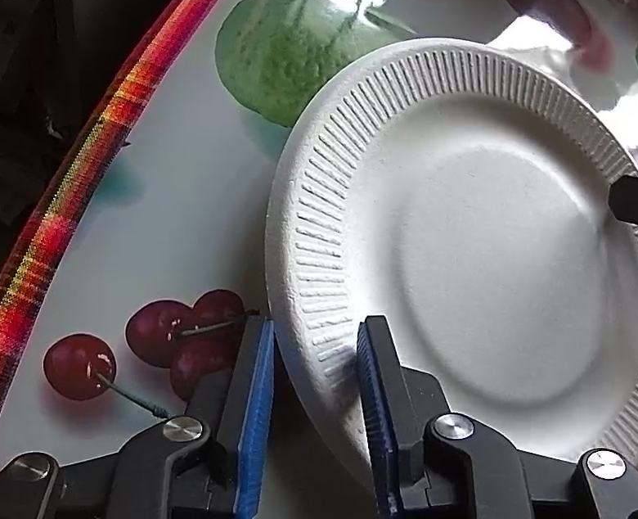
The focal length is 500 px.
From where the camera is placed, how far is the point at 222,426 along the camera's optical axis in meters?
0.085

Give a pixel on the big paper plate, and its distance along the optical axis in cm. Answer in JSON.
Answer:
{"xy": [478, 244], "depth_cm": 16.1}

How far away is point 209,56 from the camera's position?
161 mm

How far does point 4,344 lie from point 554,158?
20.0 centimetres

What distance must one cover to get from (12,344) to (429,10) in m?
0.214

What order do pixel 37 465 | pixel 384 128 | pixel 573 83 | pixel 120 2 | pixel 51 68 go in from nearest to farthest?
pixel 37 465, pixel 384 128, pixel 573 83, pixel 120 2, pixel 51 68

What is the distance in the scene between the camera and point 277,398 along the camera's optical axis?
12.9 centimetres

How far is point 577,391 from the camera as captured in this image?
15.6 centimetres

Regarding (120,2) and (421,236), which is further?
(120,2)

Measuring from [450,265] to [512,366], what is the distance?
0.039m

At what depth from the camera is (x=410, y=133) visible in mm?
160

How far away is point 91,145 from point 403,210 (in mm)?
99

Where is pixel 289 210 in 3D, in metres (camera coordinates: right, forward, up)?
(-0.008, 0.130, 0.013)

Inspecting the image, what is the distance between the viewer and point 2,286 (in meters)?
0.117

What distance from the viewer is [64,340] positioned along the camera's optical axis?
117 millimetres

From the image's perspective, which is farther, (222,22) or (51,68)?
(51,68)

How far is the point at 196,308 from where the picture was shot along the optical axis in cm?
13.1

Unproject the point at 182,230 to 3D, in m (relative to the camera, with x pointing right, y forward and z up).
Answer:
(-0.038, 0.138, 0.008)
